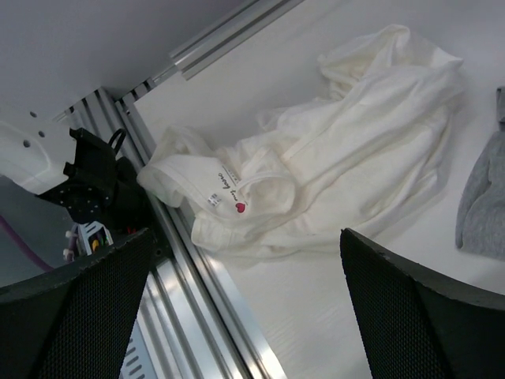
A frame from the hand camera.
<question>Is there more horizontal room between the grey garment near 481,212 and the right edge of the photo than between it and the left edge?</question>
<answer>No</answer>
<question>With pixel x increasing to the right, is the grey garment near 481,212's x-coordinate minus the image centre's x negative or positive?</question>
<answer>Positive</answer>
